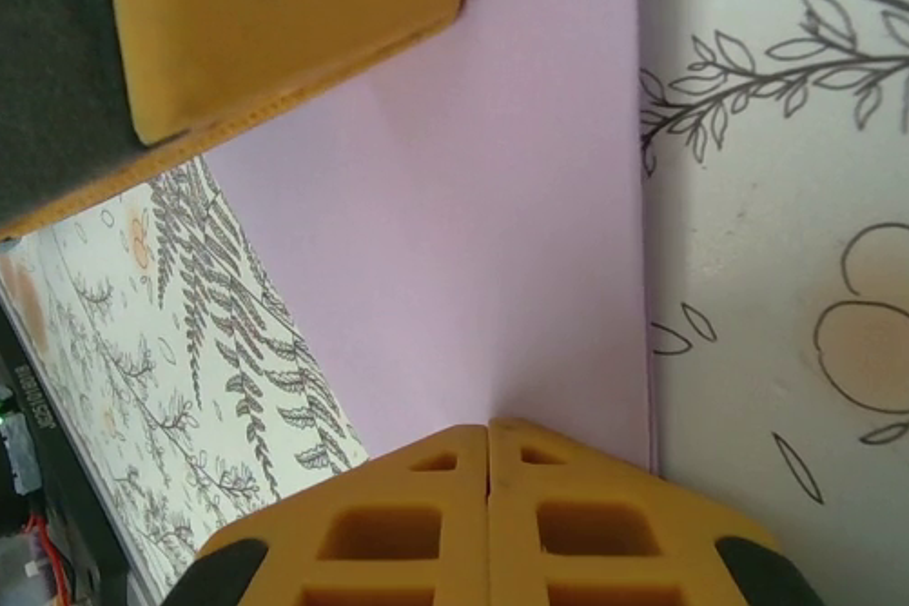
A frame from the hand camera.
Query: Tell me the horizontal and vertical moves to align the end effector with the lilac paper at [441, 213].
(1) 0.6 centimetres to the left, 2.9 centimetres up
(2) 0.6 centimetres to the left, 2.9 centimetres down
Result: 1
Query: how far ahead of the gripper tips is the lilac paper along its axis
I need it in cm.
Result: 1.4 centimetres
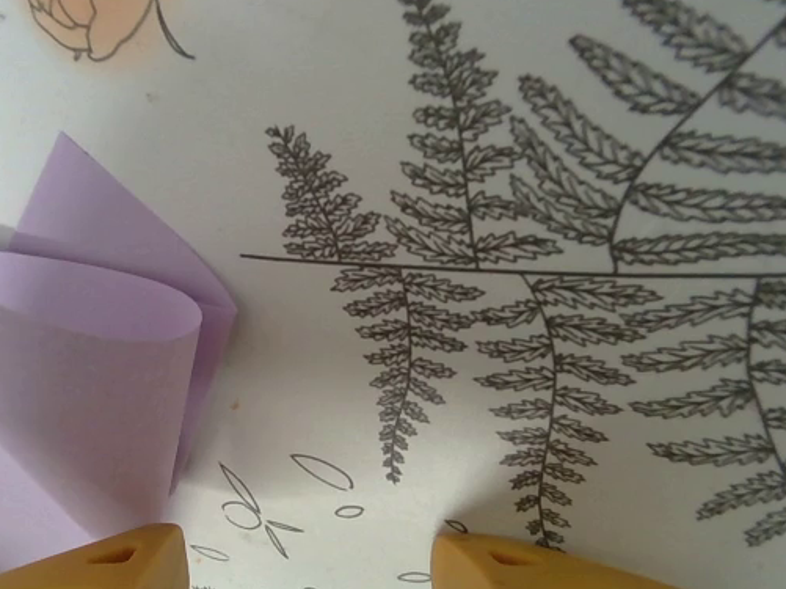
Query: Tell me the horizontal and vertical moves to align the end effector with the layered lilac paper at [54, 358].
(1) 3.8 centimetres to the right, 2.8 centimetres up
(2) 3.8 centimetres to the left, 2.8 centimetres up
(3) 3.8 centimetres to the right, 2.8 centimetres down
(4) 3.8 centimetres to the left, 2.8 centimetres down
Result: 2
Query: how far ahead of the gripper tips is the layered lilac paper along its axis
(1) 2.1 centimetres
(2) 1.0 centimetres
Result: 2
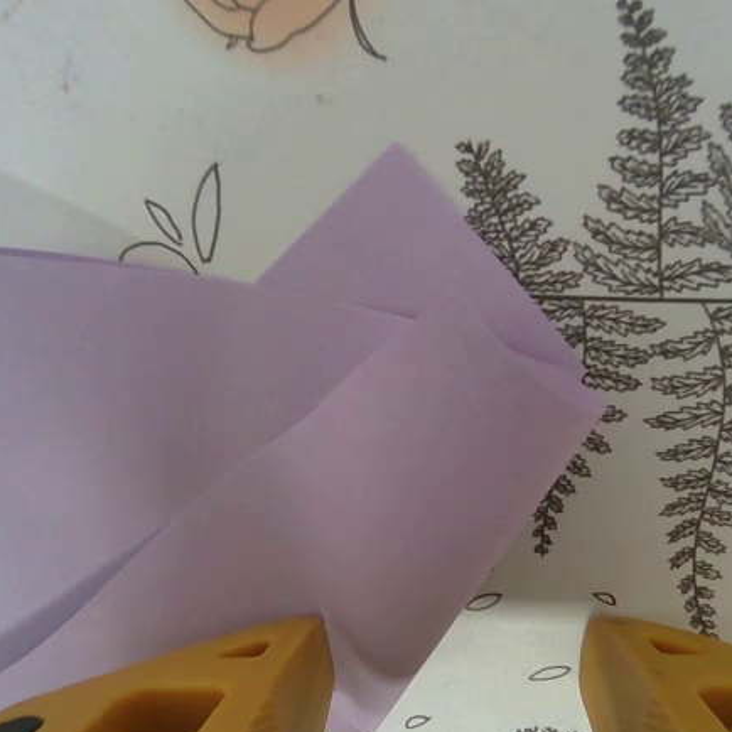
Query: Tell me the horizontal and vertical moves to align the end effector with the layered lilac paper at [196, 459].
(1) 3.1 centimetres to the right, 3.2 centimetres down
(2) 3.1 centimetres to the left, 3.2 centimetres down
(3) 3.1 centimetres to the right, 3.2 centimetres up
(4) 3.1 centimetres to the left, 3.2 centimetres up
Result: 4
